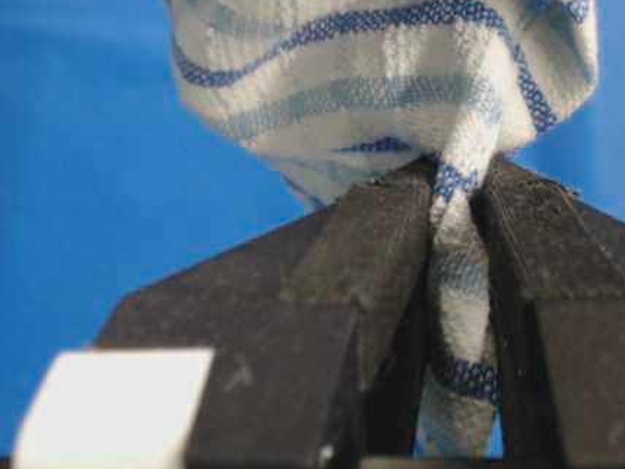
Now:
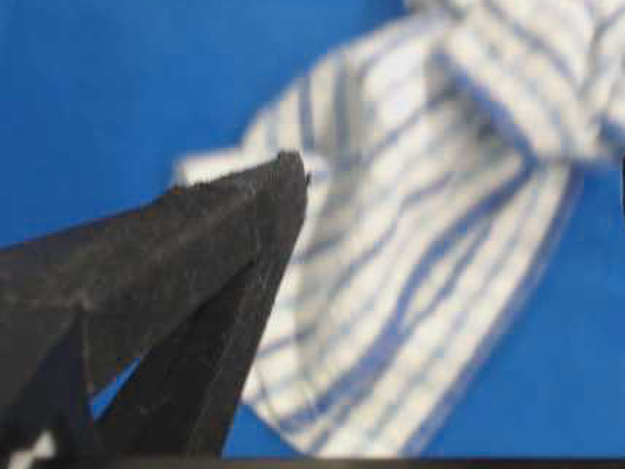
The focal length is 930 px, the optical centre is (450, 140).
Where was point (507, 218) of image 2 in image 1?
hidden
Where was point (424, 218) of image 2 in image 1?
hidden
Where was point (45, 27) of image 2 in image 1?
out of view
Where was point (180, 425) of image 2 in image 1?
on the gripper
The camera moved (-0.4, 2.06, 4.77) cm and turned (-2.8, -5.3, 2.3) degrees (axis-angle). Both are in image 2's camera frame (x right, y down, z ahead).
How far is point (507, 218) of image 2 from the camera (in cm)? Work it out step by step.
Same point in image 1: hidden, so can't triangulate
Depth ≈ 36.5 cm
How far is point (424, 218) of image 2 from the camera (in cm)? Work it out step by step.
Same point in image 1: hidden, so can't triangulate
Depth ≈ 35.7 cm
